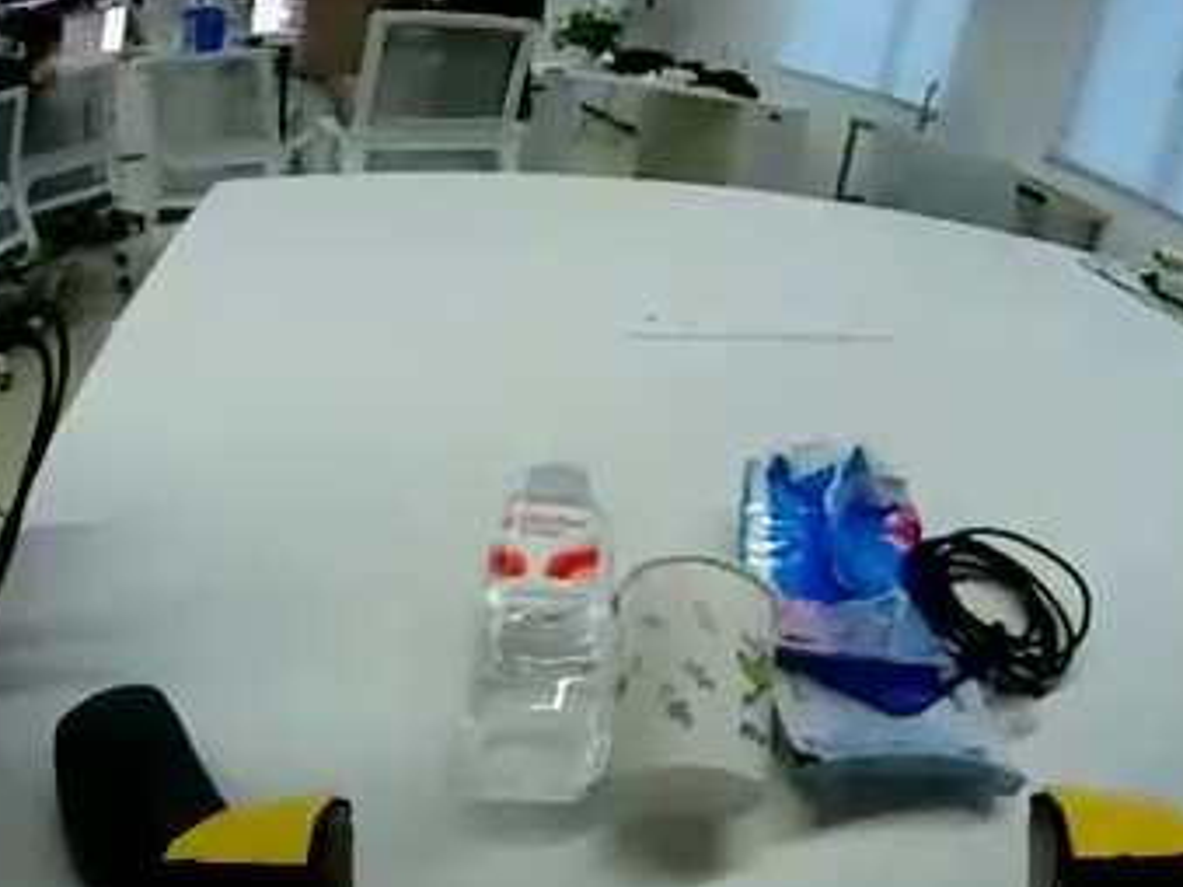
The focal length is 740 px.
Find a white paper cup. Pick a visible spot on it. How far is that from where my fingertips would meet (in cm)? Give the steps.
Where the fingertips would meet: pixel (678, 768), depth ≈ 12.4 cm
White paper cup: pixel (689, 749), depth ≈ 22.3 cm
Forward = object depth - fingertip depth = 22.3 - 12.4 = 9.9 cm
Right of the fingertips ≈ 0.1 cm
Down from the fingertips ≈ 3.3 cm
Distance = √(forward² + right² + down²) = √(9.9² + 0.1² + 3.3²) = 10.4 cm
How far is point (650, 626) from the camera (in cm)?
25.5
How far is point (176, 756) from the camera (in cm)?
20.6
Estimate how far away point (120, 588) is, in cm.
27.1
